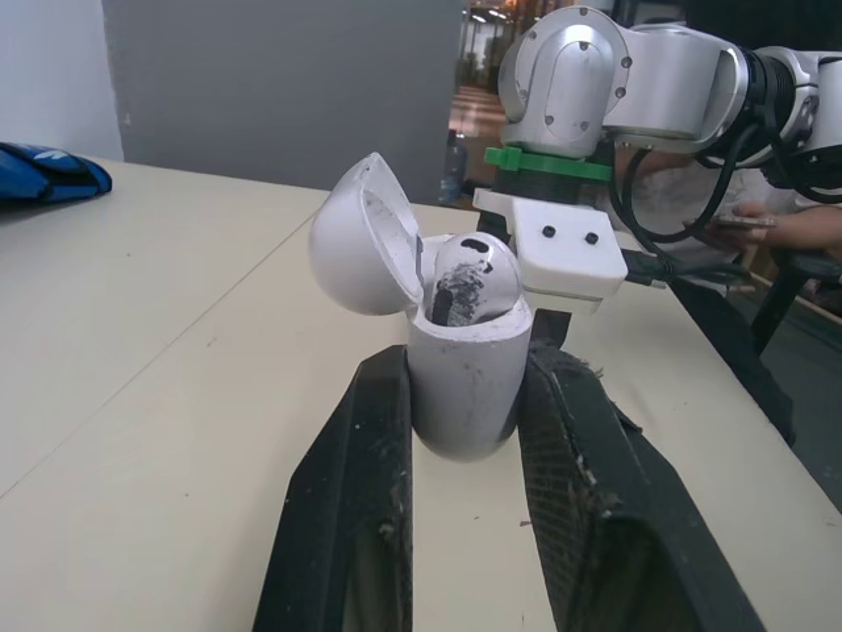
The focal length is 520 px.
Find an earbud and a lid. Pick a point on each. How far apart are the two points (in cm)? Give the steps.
Earbud: at (478, 273), depth ≈ 7.9 cm
Lid: at (366, 246), depth ≈ 7.3 cm
Offset in the image plane ≈ 1.7 cm
Depth offset = 7.9 - 7.3 = 0.6 cm
Straight-line distance = √(offset in the image plane² + depth offset²) = √(1.7² + 0.6²) = 1.8 cm
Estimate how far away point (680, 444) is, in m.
0.30
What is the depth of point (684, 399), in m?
0.34
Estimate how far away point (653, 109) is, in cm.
25.0
